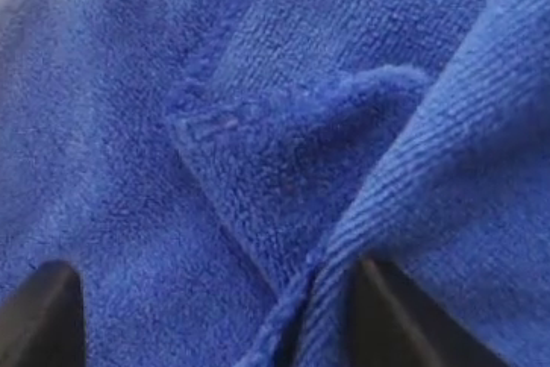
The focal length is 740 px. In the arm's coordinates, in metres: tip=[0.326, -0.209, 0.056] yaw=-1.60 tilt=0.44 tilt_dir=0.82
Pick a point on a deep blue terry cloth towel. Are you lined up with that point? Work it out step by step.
Deep blue terry cloth towel: at (323, 26)
Going straight down, the gripper lands at: (271, 256)
Gap right in the image ≈ 0.010 m
Gap up in the image ≈ 0.046 m
Image right, in the arm's axes = (cos(yaw), sin(yaw)) = (cos(-1.60), sin(-1.60)) = (-0.029, -1.000)
Image up, in the arm's axes = (-sin(yaw), cos(yaw)) = (1.000, -0.029)
Move = gap right × image right + gap up × image up = 0.010 × (-0.029, -1.000) + 0.046 × (1.000, -0.029) = (0.046, -0.011) m
Target = tip + move = (0.326, -0.209) + (0.046, -0.011) = (0.372, -0.220) m
Length of the move = √(0.046² + (-0.011)²) = 0.047 m
Lined up (within 0.02 m)? 0.047 ≥ 0.02, so no
